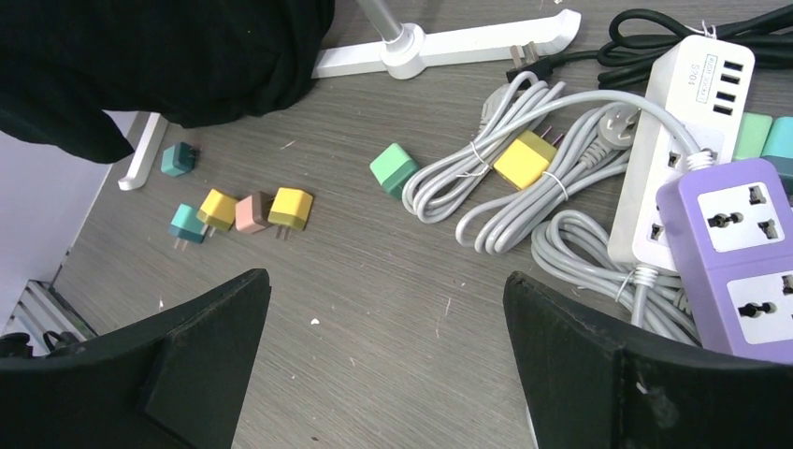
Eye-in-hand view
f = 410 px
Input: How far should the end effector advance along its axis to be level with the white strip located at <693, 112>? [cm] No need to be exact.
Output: It's 14cm.
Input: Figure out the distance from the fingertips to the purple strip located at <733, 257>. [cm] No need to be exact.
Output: Approximately 20cm.
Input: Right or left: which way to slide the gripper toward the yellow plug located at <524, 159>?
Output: Looks like right.
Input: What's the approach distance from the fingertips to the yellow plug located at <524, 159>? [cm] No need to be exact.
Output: Approximately 19cm.
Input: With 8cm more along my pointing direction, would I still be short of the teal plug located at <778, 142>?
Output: yes
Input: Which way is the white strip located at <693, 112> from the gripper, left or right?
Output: Right, no doubt.
